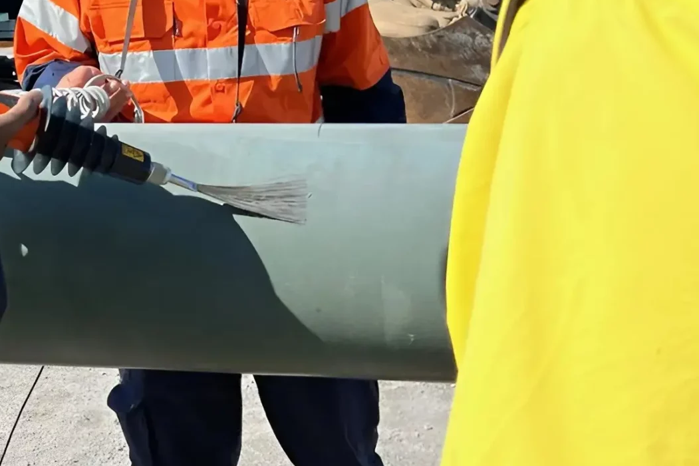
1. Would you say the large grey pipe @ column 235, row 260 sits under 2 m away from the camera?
Yes.
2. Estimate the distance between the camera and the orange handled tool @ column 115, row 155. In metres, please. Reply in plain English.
Along the camera's viewing axis, the orange handled tool @ column 115, row 155 is 1.64 m out.
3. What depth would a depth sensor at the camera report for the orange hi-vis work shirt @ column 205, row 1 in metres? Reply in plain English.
The orange hi-vis work shirt @ column 205, row 1 has a depth from the camera of 2.35 m.
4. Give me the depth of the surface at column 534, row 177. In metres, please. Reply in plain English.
In this image, the depth of the surface at column 534, row 177 is roughly 0.91 m.
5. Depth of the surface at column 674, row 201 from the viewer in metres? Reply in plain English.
Looking through the camera, the surface at column 674, row 201 is about 0.88 m away.
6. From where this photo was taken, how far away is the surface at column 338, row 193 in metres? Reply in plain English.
The camera sees the surface at column 338, row 193 at a depth of 1.64 m.
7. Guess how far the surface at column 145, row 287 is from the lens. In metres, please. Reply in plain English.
Seen from the camera, the surface at column 145, row 287 lies at a depth of 1.67 m.
